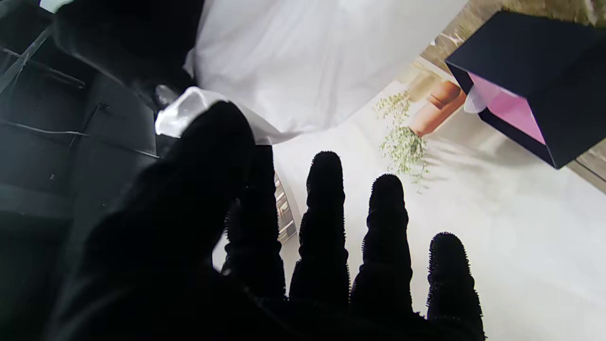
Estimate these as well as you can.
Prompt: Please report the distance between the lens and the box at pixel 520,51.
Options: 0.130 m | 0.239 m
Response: 0.239 m

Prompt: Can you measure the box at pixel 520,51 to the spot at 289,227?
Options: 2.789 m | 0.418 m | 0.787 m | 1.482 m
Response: 0.787 m

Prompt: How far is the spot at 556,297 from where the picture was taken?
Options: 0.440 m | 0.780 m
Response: 0.440 m

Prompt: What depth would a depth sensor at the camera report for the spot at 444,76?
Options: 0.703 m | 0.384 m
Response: 0.703 m

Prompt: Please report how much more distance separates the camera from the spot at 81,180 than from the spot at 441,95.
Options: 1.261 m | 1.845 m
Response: 1.845 m

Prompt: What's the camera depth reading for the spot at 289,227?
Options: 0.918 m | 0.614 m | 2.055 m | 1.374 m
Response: 0.918 m

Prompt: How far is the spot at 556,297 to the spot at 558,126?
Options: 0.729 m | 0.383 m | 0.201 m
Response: 0.383 m

